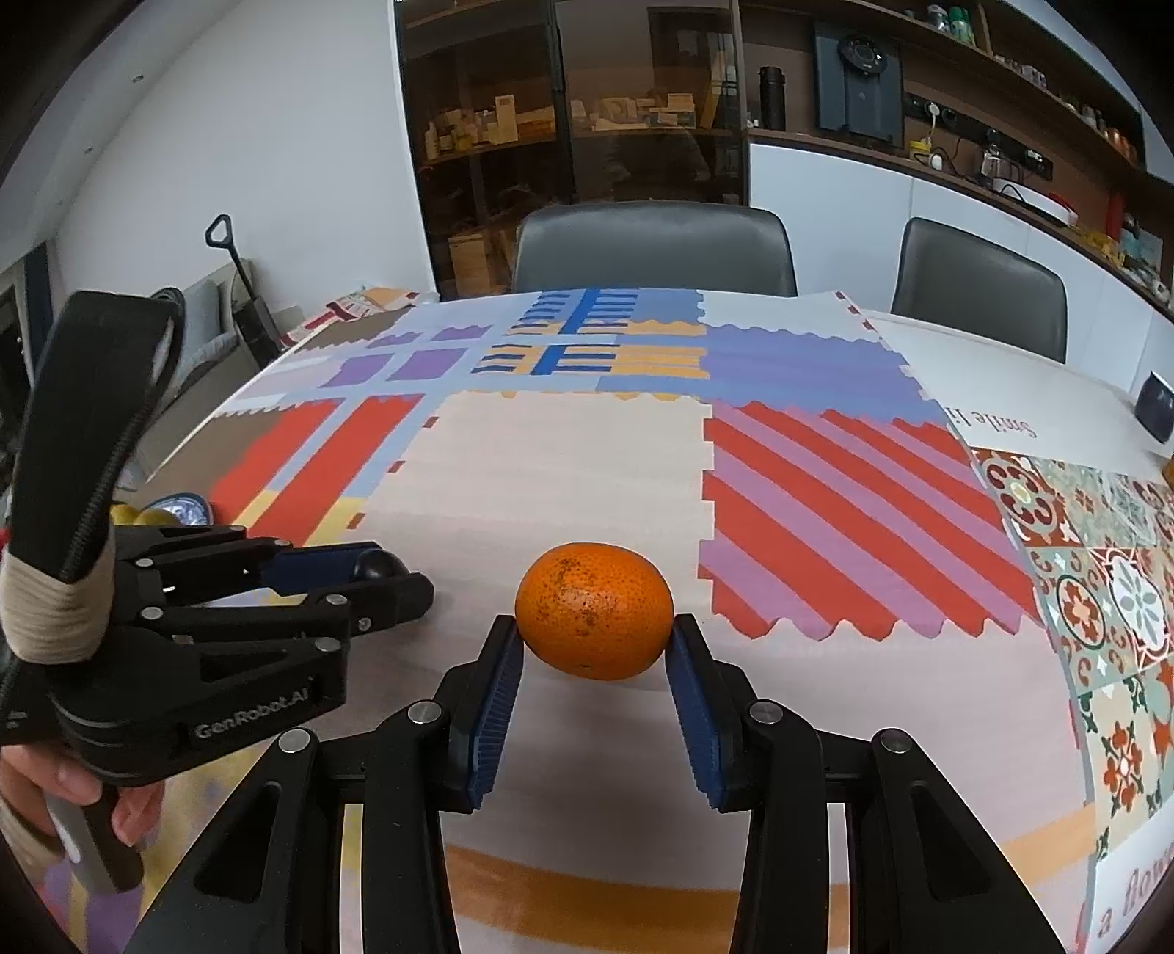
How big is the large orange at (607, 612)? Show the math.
Actual size: about 3.9 cm
Edges: (516, 594), (672, 625)
Size in the image = sqrt((672 - 516)^2 + (625 - 594)^2) = 159 px
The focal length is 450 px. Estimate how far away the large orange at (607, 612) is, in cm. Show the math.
Depth = focal length * actual size / size in the image = 450 * 3.9 / 159 = 11.0 cm
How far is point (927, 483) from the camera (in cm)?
21.9
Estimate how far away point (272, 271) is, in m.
1.39
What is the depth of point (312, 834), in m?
0.04
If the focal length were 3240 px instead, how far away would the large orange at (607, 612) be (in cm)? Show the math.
Depth = focal length * actual size / size in the image = 3240 * 3.9 / 159 = 79.5 cm
